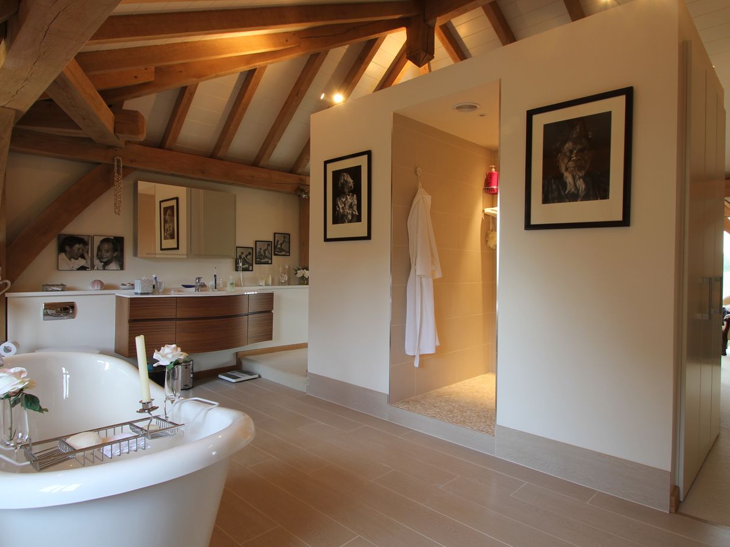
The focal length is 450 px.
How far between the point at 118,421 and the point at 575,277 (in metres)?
2.74

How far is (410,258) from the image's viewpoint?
366 centimetres

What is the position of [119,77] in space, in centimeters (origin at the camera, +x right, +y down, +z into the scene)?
(-196, -156, 354)

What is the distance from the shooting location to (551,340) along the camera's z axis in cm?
269

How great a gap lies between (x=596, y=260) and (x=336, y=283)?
2.09m

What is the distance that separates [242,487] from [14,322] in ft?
9.83

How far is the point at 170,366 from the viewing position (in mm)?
1984

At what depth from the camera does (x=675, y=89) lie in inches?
89.7

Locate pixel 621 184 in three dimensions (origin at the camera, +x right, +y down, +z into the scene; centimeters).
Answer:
(135, -47, 242)

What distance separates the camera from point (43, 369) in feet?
8.82

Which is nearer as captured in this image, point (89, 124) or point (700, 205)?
point (700, 205)

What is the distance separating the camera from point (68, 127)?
12.4ft

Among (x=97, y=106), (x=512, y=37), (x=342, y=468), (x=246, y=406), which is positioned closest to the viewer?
(x=342, y=468)

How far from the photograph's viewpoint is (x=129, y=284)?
4.85 meters

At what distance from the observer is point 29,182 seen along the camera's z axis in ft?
14.0

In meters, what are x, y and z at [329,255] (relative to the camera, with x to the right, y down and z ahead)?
(-0.32, -0.16, 4.02)

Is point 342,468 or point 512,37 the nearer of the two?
point 342,468

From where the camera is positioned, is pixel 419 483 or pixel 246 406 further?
pixel 246 406

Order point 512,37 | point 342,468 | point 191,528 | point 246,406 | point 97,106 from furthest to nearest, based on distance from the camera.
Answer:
point 512,37 → point 246,406 → point 97,106 → point 342,468 → point 191,528

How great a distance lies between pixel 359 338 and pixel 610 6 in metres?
3.87

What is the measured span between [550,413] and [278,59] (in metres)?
3.79

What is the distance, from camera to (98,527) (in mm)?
1265

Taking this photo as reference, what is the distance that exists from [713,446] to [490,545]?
2180mm
